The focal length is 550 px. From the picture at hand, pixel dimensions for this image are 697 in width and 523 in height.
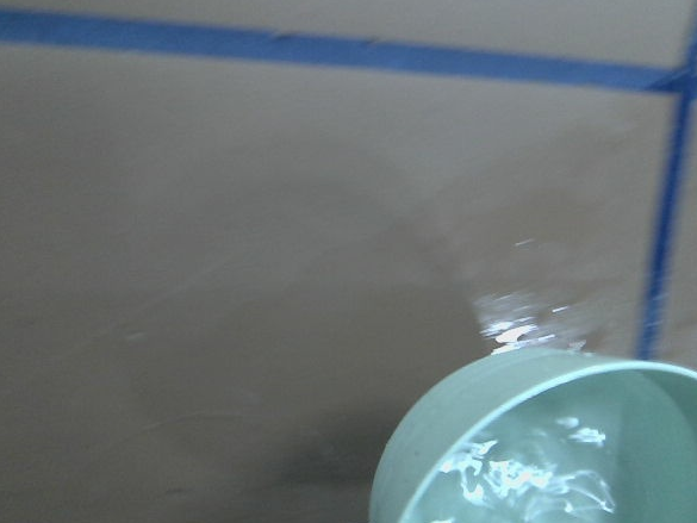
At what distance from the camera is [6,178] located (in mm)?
166

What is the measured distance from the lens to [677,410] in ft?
0.574

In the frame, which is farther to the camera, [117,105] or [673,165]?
[673,165]

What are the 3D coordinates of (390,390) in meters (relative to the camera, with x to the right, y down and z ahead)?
(0.016, 0.049, 0.210)

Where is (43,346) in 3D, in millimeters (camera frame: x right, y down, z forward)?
(-99, 27, 177)

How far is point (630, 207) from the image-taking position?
0.223 metres

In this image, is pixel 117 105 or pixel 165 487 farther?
pixel 165 487

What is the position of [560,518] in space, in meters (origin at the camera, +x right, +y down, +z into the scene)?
(0.072, 0.088, 0.189)

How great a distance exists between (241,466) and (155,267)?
0.080 metres

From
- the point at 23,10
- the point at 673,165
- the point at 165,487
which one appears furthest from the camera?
the point at 673,165

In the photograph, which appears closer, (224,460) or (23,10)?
(23,10)

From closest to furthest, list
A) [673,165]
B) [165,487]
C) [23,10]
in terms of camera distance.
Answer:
1. [23,10]
2. [165,487]
3. [673,165]

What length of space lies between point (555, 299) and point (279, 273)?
0.366 ft

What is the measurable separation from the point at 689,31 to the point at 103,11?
0.212m

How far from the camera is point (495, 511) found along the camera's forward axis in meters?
0.187

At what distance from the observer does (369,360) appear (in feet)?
0.672

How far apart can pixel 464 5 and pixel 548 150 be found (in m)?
0.060

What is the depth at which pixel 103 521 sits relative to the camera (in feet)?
0.634

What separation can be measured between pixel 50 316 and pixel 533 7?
19.5 centimetres

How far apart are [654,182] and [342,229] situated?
0.428 ft

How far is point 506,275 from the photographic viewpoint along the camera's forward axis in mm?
212

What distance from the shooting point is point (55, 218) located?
171 millimetres

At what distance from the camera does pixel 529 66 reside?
0.662 feet
